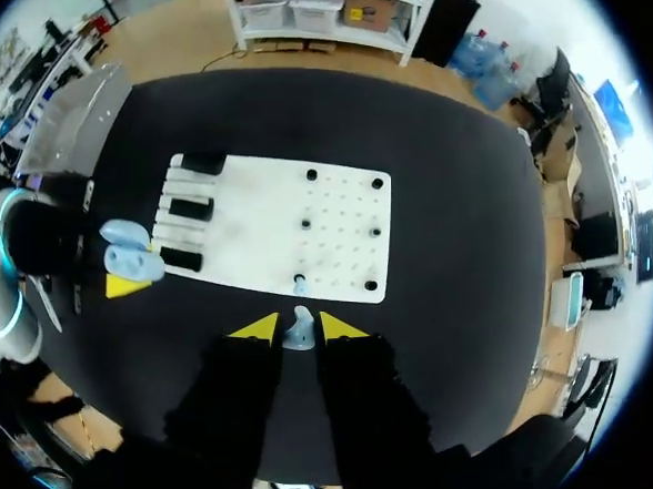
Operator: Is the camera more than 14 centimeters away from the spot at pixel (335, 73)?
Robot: Yes
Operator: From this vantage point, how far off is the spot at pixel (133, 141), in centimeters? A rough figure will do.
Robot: About 26 centimeters from the camera.
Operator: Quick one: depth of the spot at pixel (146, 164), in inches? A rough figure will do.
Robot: It's roughly 10 inches from the lens.
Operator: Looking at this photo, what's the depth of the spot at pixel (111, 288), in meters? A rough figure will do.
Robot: I'd estimate 0.13 meters.
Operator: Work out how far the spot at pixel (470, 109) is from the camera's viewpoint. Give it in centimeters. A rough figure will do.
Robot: It's roughly 32 centimeters from the lens.
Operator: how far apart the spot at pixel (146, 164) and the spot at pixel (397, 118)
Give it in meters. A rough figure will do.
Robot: It comes to 0.39 meters.
